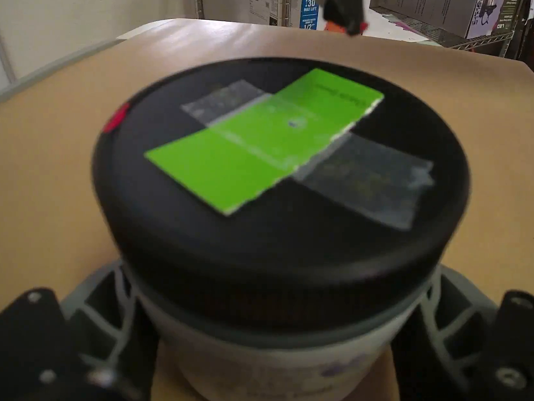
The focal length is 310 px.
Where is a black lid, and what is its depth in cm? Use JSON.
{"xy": [295, 261], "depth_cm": 4.5}
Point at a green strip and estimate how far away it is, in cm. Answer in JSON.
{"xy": [243, 154], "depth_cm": 6.3}
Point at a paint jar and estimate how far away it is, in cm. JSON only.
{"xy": [275, 301], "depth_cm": 4.6}
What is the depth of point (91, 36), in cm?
79.9
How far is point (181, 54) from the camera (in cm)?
30.9
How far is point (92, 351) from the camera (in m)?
0.067
